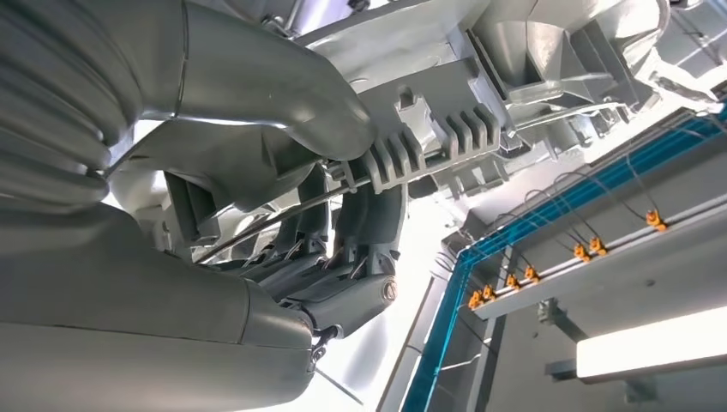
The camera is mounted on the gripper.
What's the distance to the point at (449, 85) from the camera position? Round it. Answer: about 0.13 m
